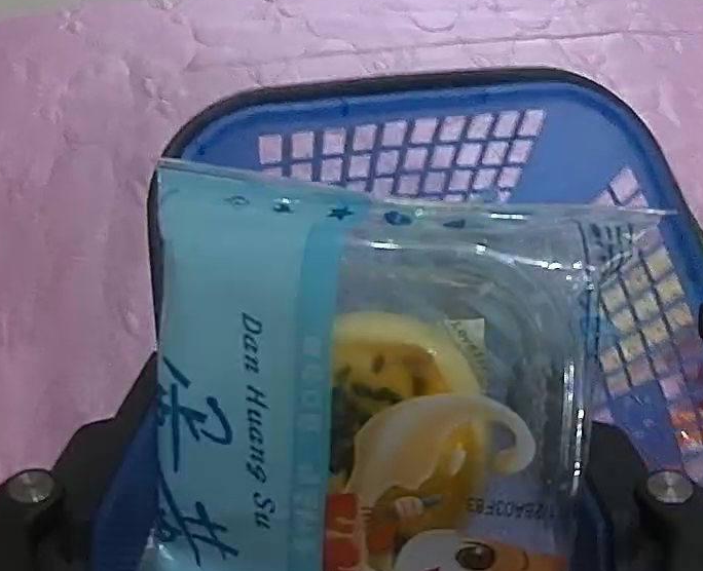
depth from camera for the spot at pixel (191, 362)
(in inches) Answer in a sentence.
Along the camera's viewing axis, the spot at pixel (191, 362) is 3.7 inches out.
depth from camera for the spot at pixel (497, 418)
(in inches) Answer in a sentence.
Along the camera's viewing axis, the spot at pixel (497, 418) is 3.6 inches out.
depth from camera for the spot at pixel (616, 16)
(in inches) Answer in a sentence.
Along the camera's viewing axis, the spot at pixel (616, 16) is 16.1 inches out.
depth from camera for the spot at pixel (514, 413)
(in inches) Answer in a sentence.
Along the camera's viewing axis, the spot at pixel (514, 413) is 3.6 inches out.
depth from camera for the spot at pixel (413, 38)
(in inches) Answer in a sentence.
Along the camera's viewing axis, the spot at pixel (413, 38) is 14.8 inches out.
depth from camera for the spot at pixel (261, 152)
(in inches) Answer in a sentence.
Along the camera's viewing axis, the spot at pixel (261, 152) is 8.2 inches out.
